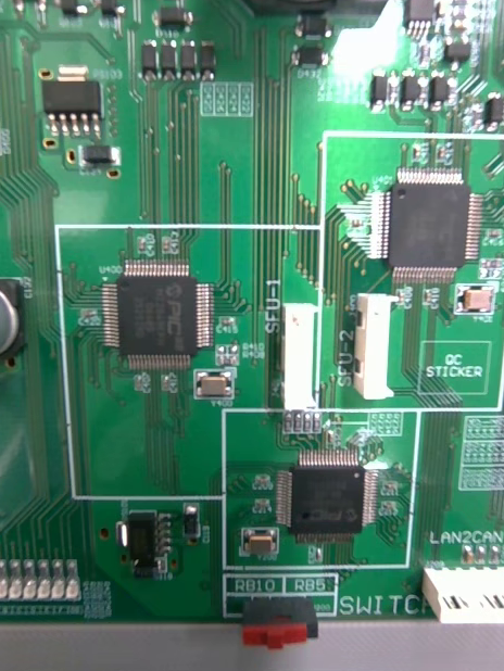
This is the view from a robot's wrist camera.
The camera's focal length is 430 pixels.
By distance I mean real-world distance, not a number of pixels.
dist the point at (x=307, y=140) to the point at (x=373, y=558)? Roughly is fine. approx 0.06 m
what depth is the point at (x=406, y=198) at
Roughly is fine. Its depth is about 0.05 m.
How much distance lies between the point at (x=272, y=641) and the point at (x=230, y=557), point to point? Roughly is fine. I get 0.01 m.
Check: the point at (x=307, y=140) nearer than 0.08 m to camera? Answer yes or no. yes
